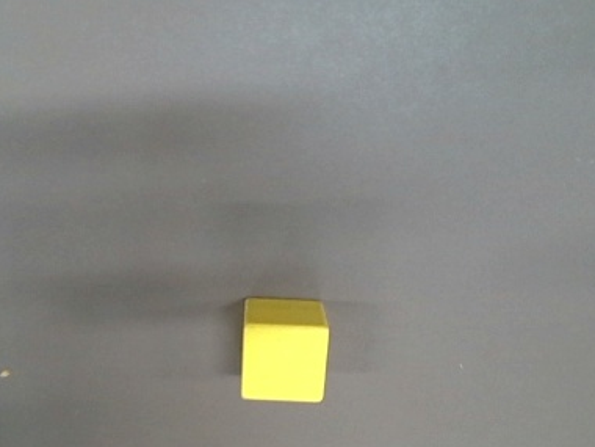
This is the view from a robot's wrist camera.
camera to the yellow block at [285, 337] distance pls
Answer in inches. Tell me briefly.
14.0 inches or so.
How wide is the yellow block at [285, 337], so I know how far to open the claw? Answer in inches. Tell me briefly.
Something like 2.0 inches.
